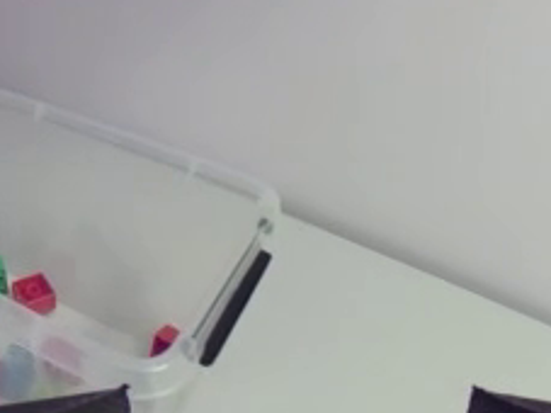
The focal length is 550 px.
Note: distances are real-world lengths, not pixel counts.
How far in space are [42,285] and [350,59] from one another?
38.1 cm

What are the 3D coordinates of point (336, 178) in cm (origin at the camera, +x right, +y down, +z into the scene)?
(7.0, -3.3, 64.2)

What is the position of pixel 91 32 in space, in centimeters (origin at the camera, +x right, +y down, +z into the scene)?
(-23.8, -22.7, 66.2)

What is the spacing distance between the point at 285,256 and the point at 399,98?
21.3 centimetres

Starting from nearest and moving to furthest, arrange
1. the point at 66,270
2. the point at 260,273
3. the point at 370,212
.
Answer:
the point at 260,273, the point at 66,270, the point at 370,212

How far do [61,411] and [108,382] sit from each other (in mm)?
174

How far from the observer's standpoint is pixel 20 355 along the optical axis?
0.281 metres

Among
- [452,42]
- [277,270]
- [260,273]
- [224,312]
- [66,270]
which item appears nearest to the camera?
[224,312]

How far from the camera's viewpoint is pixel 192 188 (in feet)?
1.284

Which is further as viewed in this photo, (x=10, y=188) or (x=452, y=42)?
(x=452, y=42)

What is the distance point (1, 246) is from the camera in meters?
0.476

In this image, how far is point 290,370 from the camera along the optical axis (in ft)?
1.559

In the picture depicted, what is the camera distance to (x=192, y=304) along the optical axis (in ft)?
1.416

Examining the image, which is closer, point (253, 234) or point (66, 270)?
point (253, 234)

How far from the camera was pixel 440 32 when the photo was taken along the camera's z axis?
523 mm

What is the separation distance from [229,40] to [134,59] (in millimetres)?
133

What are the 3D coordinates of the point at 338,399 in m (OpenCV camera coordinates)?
(0.054, 0.168, 0.459)

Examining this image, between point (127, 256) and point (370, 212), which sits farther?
point (370, 212)

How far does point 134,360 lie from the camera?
23.7 cm

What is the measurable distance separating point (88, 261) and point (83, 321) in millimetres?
61

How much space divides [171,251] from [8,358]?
0.158 m

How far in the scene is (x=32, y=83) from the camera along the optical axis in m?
0.736

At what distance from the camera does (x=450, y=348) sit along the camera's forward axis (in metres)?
0.542
